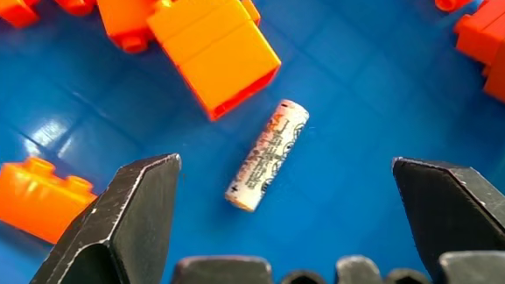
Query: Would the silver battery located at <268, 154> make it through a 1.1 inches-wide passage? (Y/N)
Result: Y
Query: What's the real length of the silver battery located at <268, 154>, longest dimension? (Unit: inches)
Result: 1.9 inches
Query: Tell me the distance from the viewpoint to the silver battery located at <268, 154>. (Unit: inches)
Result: 5.5 inches
